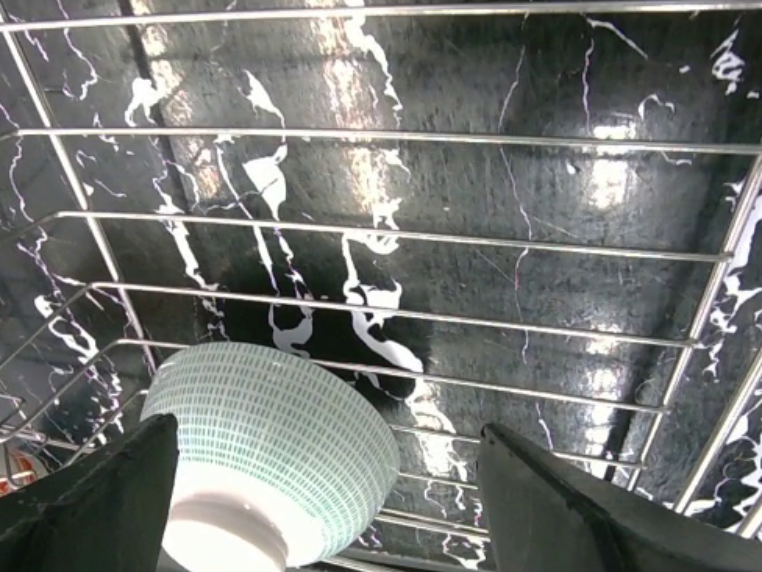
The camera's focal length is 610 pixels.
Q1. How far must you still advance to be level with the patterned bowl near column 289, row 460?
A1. 0.027 m.

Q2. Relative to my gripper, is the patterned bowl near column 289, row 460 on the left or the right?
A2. Left.

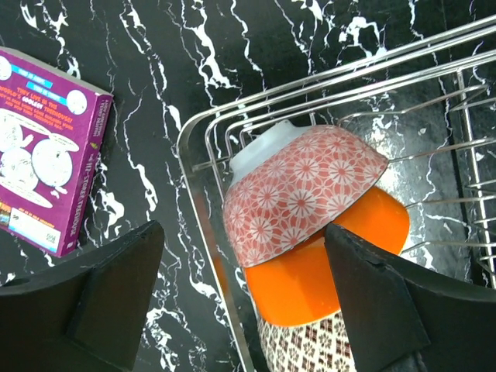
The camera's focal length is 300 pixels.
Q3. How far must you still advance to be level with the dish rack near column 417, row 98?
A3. 0.136 m.

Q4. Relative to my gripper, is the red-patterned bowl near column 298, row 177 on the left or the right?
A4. Right.

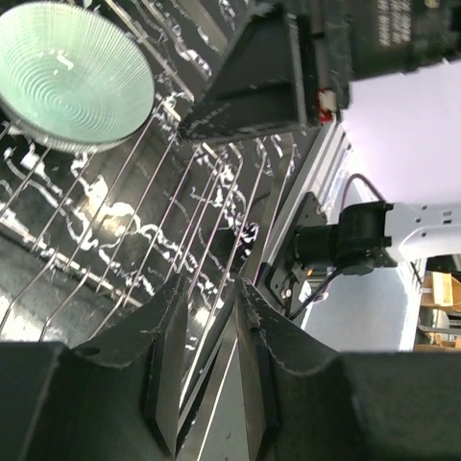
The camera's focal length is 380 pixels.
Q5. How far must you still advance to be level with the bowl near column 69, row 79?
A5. 0.202 m.

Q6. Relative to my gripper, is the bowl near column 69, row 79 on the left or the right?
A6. Left.

